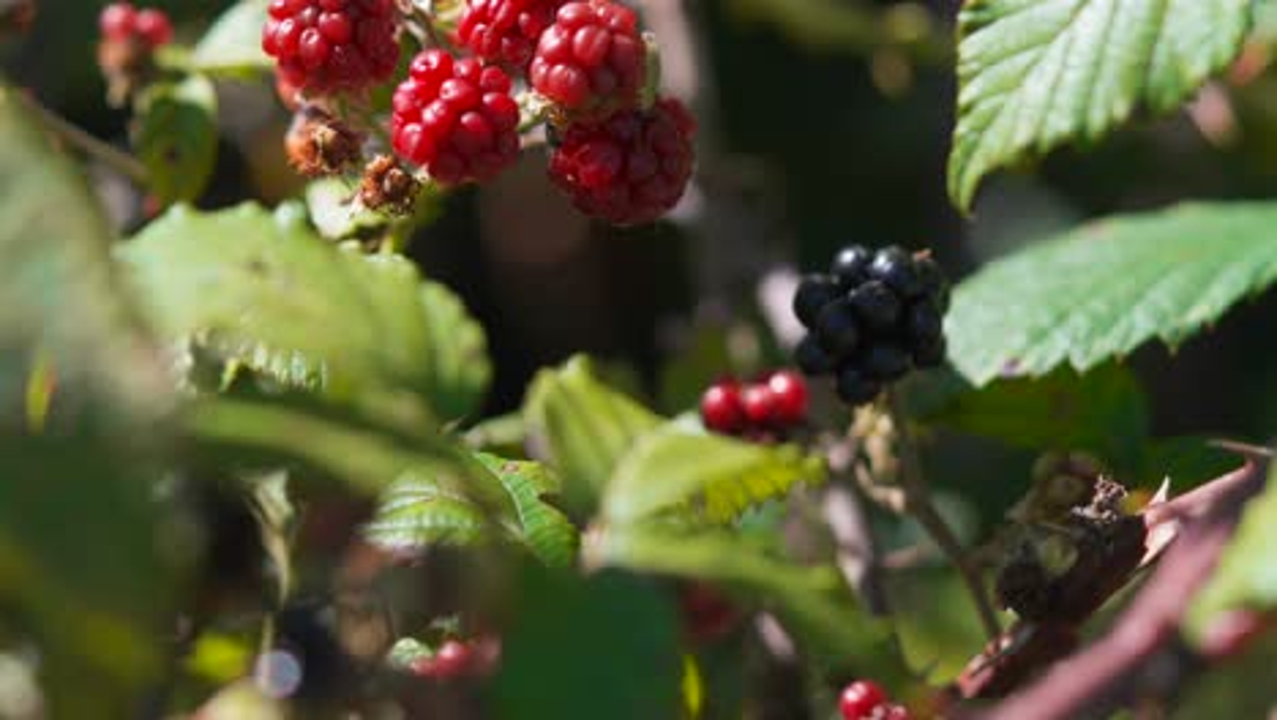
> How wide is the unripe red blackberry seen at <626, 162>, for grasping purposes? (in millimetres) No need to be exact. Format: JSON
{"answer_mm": 17}
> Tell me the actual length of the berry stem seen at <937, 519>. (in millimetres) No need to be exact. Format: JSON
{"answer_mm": 33}
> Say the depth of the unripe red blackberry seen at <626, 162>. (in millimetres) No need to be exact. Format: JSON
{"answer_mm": 331}
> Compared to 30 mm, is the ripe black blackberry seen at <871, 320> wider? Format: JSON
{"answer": false}
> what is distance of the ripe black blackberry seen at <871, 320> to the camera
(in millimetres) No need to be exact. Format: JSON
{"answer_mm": 369}
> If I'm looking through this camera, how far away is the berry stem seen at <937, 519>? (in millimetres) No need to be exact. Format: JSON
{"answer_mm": 368}
